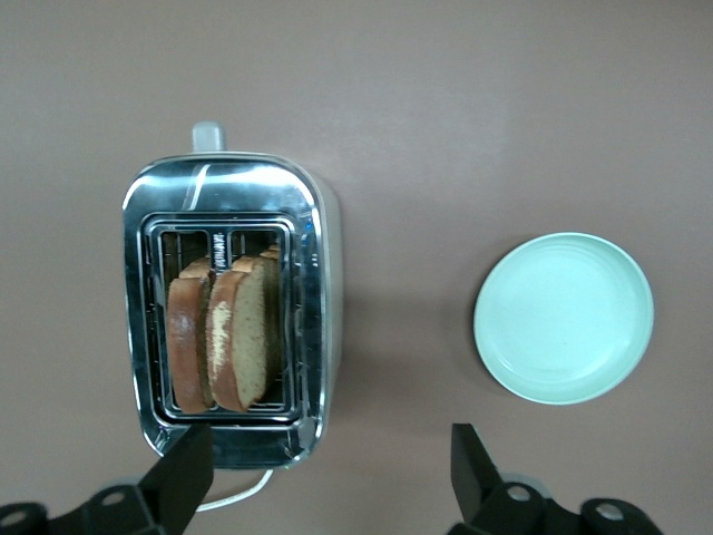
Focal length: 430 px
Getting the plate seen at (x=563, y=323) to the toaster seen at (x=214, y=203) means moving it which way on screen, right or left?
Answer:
Left
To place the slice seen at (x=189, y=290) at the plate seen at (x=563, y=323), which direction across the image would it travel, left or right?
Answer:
Right
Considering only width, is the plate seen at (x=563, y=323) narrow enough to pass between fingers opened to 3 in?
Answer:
No
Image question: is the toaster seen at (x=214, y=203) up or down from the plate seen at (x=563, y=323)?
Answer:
Up
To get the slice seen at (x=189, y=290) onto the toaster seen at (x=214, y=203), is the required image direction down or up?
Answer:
Up
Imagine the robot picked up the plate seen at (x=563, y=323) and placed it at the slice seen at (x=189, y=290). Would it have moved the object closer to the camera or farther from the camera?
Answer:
Closer
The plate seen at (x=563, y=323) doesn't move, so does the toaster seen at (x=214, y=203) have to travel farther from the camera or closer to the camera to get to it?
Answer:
Farther
